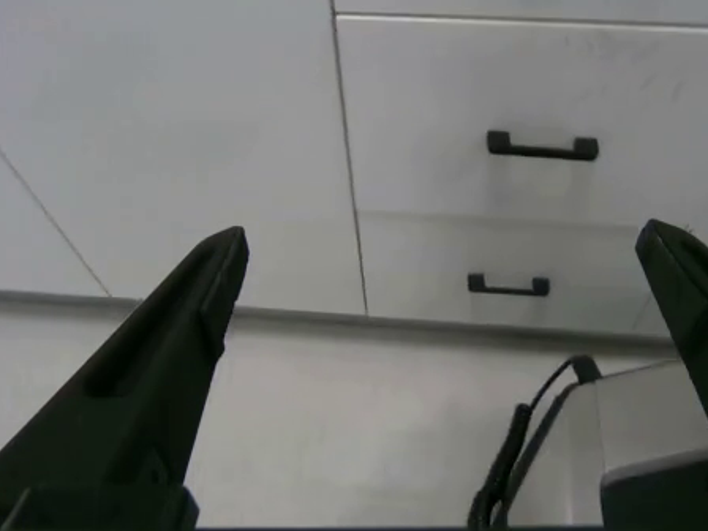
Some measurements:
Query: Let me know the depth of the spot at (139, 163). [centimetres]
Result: 55.5 cm
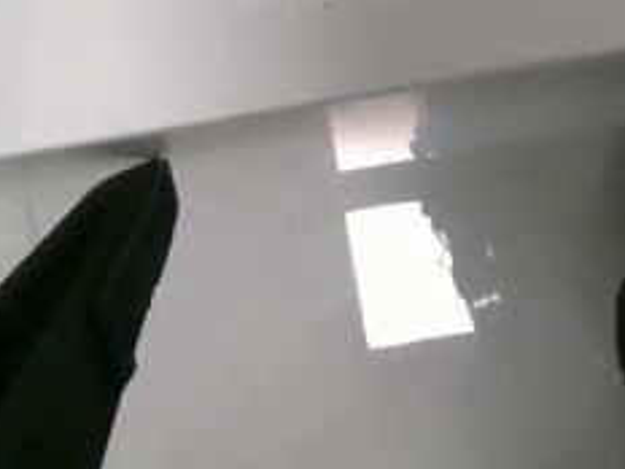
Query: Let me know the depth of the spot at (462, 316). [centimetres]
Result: 60.7 cm
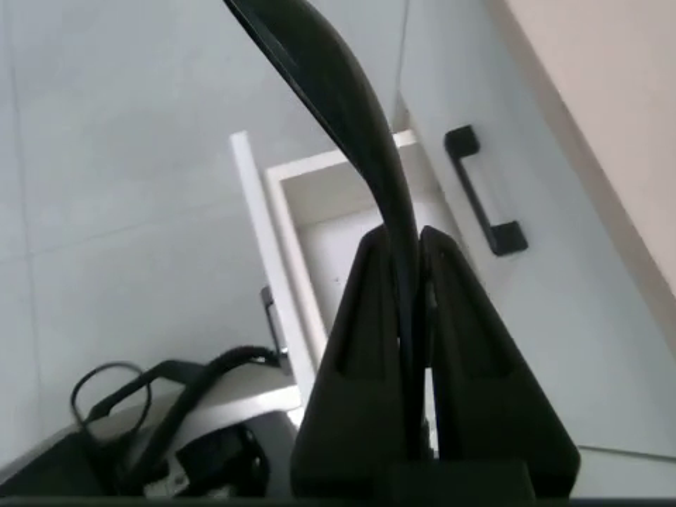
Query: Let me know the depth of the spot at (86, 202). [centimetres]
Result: 106.1 cm
